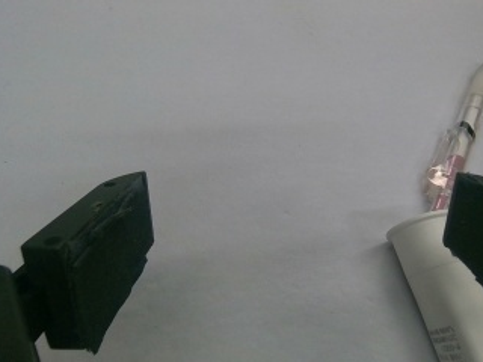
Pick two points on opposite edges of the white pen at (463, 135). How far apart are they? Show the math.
Real size ≈ 1.3 cm
Endpoints: (449, 129), (472, 139)
Size in the image = √((472 - 449)² + (139 - 129)²) = 25 px
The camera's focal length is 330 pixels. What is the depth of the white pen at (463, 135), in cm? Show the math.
Distance from the camera = focal length × real size / size in the image = 330 × 1.3 / 25 = 17.2 cm
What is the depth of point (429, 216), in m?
0.12
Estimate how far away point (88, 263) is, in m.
0.06
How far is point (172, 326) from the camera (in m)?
0.11
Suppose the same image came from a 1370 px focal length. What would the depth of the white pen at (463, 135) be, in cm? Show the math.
Distance from the camera = focal length × real size / size in the image = 1370 × 1.3 / 25 = 71.2 cm
